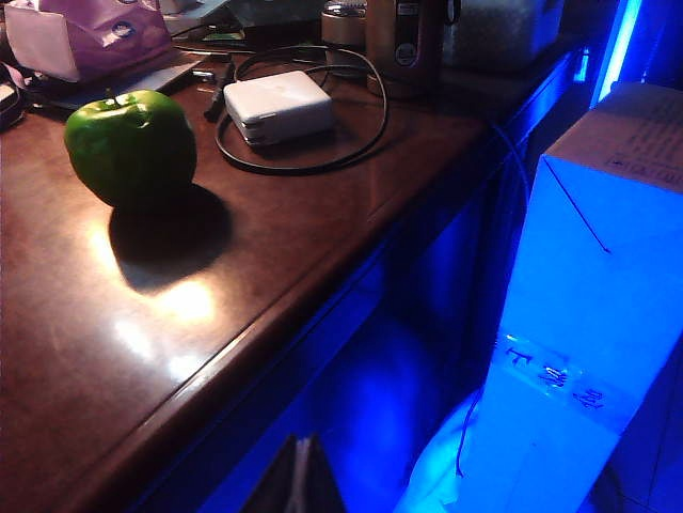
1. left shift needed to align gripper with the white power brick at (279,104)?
yes
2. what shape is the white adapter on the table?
square with rounded corners
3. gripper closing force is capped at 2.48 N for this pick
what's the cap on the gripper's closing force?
the closing force is capped at 2.48 n.
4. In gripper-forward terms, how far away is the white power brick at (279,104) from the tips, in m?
roughly 0.350 meters
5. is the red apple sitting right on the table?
it's green, not red
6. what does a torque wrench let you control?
how tightly a bolt is turned
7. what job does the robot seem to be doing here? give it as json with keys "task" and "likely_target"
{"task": "reaching toward a tabletop to pick something up", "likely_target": "green apple"}
